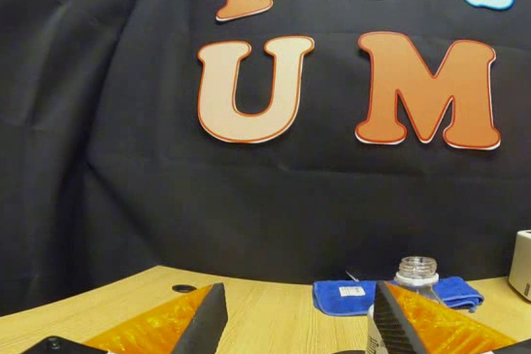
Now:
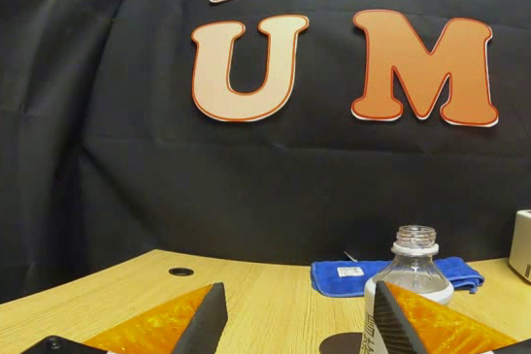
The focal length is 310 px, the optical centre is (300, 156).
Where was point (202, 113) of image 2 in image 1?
[207, 134]
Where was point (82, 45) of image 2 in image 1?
[88, 60]
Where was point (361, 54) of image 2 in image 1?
[366, 77]
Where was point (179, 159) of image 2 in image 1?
[183, 178]
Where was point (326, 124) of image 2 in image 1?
[330, 147]
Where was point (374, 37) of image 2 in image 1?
[378, 60]
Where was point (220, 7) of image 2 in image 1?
[227, 26]
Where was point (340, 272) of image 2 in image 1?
[342, 291]
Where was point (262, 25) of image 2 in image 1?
[268, 46]
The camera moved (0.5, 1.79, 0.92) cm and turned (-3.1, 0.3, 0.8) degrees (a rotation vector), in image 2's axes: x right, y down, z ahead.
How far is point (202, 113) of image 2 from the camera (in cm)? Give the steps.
In image 1: (207, 134)
Lens distortion: too large to triangulate
Depth by eye ≈ 72.0 cm
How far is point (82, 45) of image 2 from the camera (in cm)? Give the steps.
In image 1: (88, 60)
Lens distortion: too large to triangulate
Depth by eye ≈ 65.5 cm
